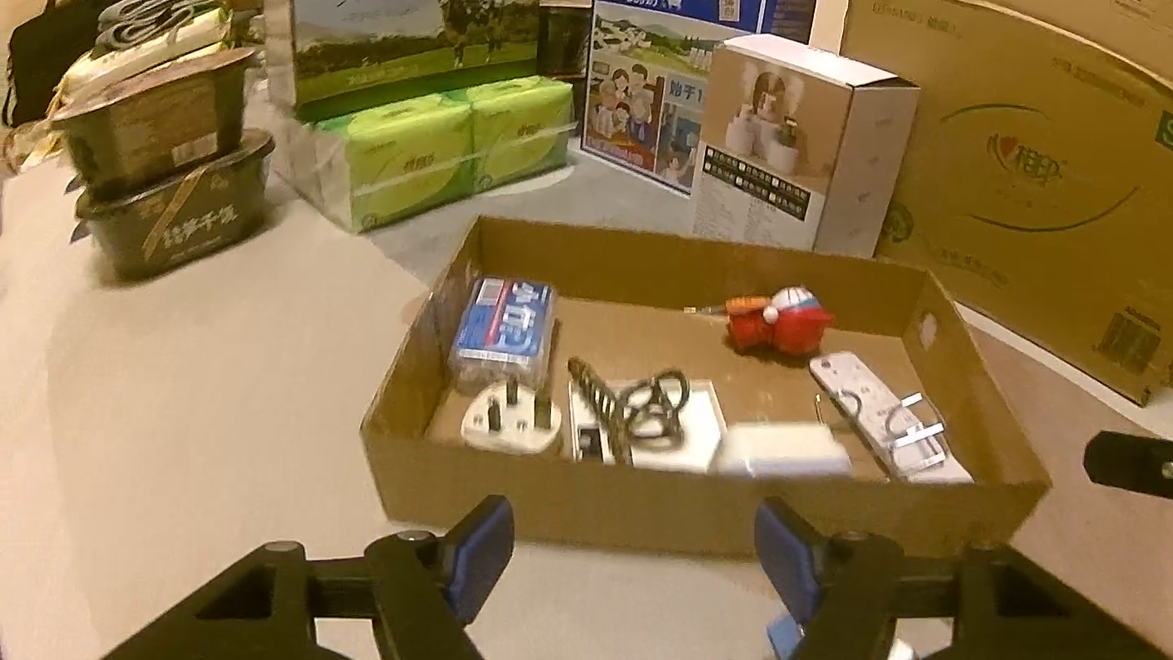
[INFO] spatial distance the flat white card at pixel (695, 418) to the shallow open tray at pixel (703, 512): 10.2cm
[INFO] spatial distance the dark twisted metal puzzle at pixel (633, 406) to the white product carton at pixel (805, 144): 23.8cm
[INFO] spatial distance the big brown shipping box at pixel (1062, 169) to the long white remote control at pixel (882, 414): 28.1cm
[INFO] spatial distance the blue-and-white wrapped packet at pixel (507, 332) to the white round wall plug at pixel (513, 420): 6.2cm
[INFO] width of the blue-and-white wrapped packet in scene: 5.7cm
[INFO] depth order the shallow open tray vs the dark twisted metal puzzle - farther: The dark twisted metal puzzle
